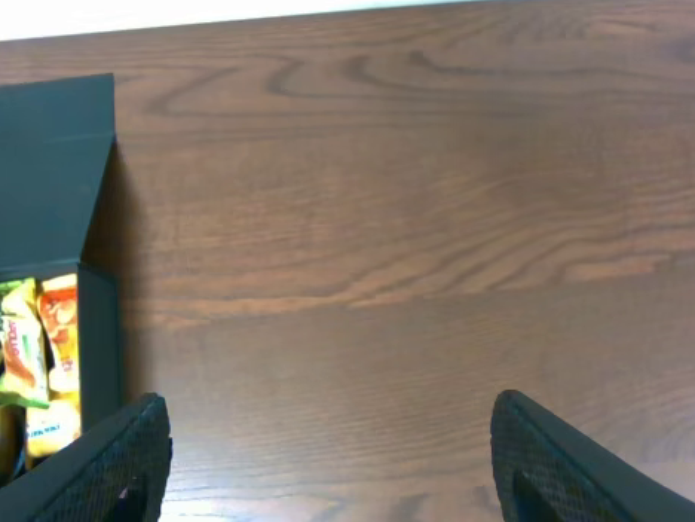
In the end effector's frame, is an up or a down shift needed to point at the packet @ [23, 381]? Down.
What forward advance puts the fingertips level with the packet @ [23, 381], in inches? 10.4 inches forward.
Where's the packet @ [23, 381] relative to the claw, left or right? Left!
